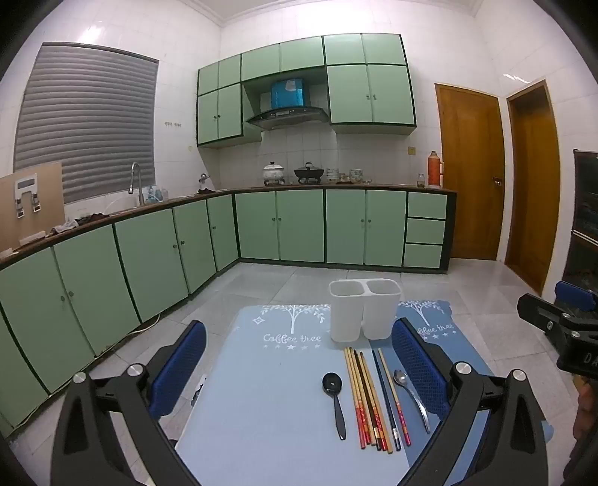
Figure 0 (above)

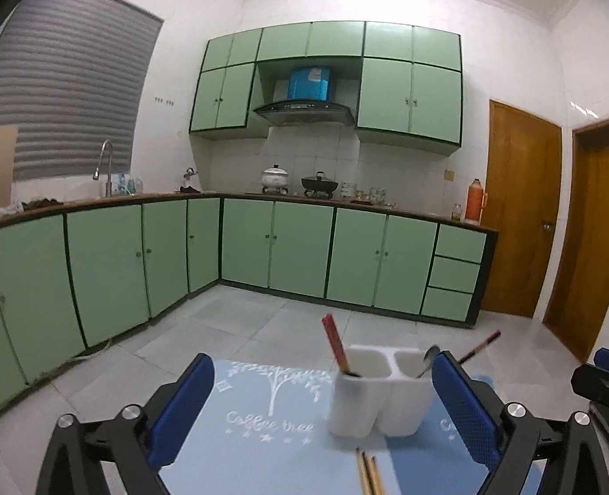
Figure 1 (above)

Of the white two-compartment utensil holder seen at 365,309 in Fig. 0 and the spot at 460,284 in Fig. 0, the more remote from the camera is the spot at 460,284 in Fig. 0.
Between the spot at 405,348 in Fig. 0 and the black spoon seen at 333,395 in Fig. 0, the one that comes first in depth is the spot at 405,348 in Fig. 0.
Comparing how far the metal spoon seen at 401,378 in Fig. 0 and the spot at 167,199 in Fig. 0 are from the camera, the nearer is the metal spoon seen at 401,378 in Fig. 0.
